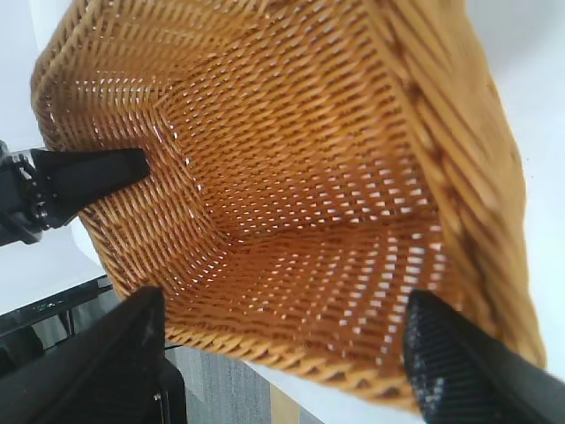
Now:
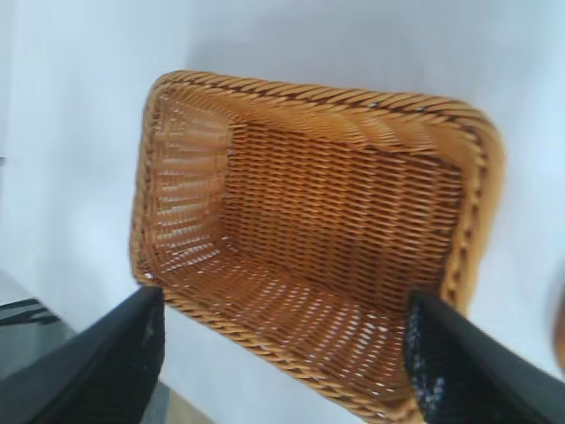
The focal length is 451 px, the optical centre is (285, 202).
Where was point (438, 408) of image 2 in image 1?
on the gripper
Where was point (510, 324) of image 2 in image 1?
out of view
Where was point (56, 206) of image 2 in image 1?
hidden
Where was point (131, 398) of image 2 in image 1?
on the gripper
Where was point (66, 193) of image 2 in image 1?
hidden
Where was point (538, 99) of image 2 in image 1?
out of view
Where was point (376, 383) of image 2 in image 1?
hidden
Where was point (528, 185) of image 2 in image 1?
out of view
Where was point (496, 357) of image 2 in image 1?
on the gripper
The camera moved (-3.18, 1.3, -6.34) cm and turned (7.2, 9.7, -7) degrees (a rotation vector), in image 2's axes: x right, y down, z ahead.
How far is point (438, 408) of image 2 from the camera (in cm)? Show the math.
In image 1: it moves with the camera, so can't triangulate
Depth by eye ≈ 10.0 cm
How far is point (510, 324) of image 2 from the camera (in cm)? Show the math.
In image 1: out of view, so can't triangulate
Depth by eye ≈ 30.5 cm
